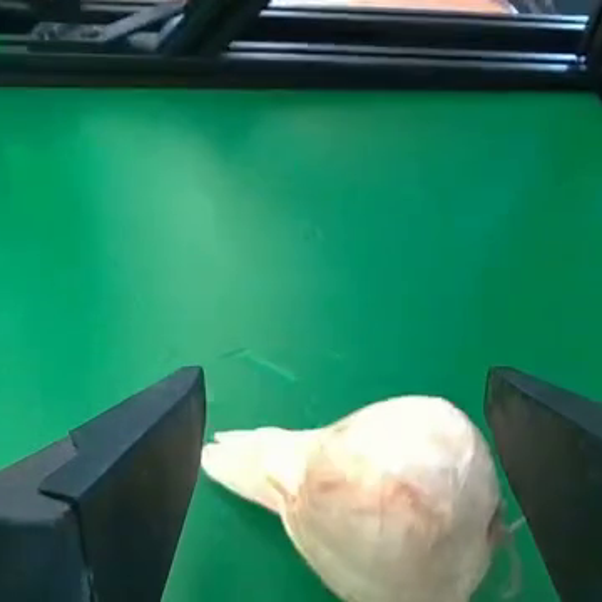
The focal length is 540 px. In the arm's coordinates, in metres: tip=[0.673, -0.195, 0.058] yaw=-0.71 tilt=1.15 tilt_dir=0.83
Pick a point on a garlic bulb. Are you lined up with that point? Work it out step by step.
Garlic bulb: at (378, 484)
Where the gripper would land, going straight down: (348, 401)
Error right in the image ≈ 0.003 m
Error up in the image ≈ -0.019 m
Image right, in the arm's axes = (cos(yaw), sin(yaw)) = (cos(-0.71), sin(-0.71)) = (0.758, -0.652)
Image up, in the arm's axes = (-sin(yaw), cos(yaw)) = (0.652, 0.758)
Move = error right * image right + error up * image up = 0.003 * (0.758, -0.652) + (-0.019) * (0.652, 0.758) = (-0.010, -0.016) m
Target = tip + move = (0.673, -0.195) + (-0.010, -0.016) = (0.663, -0.211) m
Length of the move = sqrt((-0.010)^2 + (-0.016)^2) = 0.019 m
Lined up (within 0.02 m)? 0.019 < 0.02, so yes
